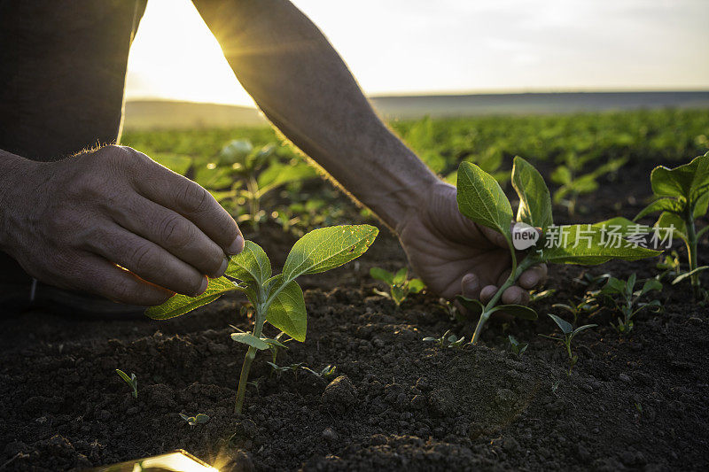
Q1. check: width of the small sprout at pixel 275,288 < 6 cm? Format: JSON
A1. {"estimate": false}

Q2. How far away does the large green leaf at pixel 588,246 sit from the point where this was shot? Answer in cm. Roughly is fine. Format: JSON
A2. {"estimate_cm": 45}

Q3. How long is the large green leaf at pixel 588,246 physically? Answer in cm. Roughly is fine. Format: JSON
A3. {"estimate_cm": 8}

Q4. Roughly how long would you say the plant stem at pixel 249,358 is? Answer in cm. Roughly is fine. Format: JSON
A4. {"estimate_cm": 7}

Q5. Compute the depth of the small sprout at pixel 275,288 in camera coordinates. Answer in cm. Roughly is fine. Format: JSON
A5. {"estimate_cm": 42}

